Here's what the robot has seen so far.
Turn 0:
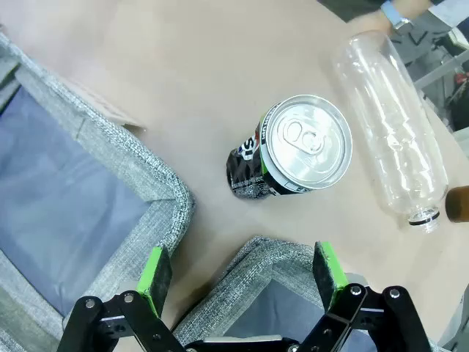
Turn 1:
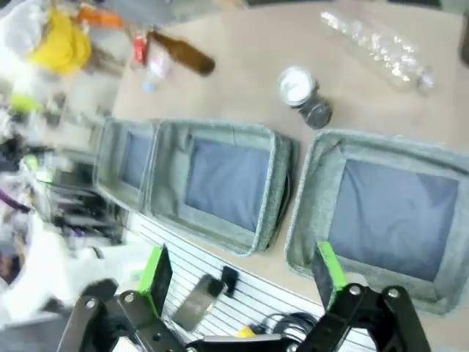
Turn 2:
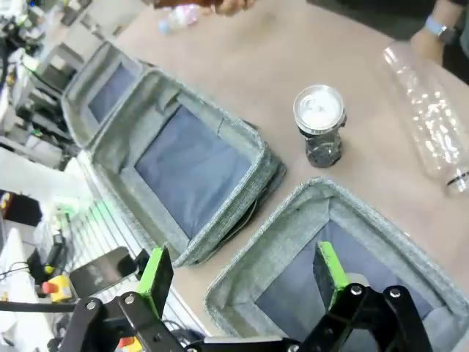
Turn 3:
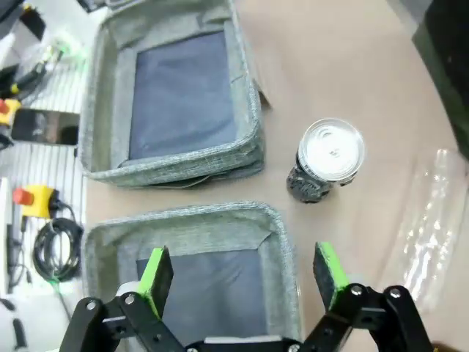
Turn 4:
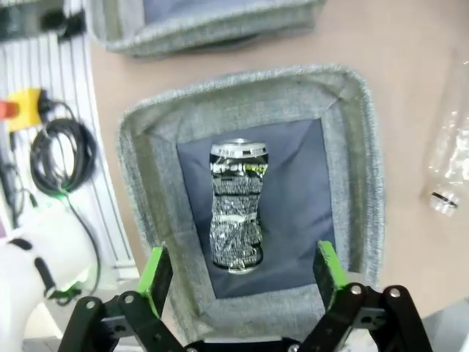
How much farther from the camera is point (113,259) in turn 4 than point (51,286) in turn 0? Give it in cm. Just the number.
27.5
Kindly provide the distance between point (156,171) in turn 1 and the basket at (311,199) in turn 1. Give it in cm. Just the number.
34.4
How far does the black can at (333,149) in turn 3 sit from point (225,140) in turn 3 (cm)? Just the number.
17.4
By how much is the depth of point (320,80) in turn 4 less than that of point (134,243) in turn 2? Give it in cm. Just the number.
44.1
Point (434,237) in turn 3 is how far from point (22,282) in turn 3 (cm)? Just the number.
81.1
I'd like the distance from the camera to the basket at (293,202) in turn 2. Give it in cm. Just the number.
30.6
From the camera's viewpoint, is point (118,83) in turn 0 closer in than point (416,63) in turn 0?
yes
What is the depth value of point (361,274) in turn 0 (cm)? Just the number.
27.1
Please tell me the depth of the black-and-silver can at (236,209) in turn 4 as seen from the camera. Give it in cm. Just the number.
25.4
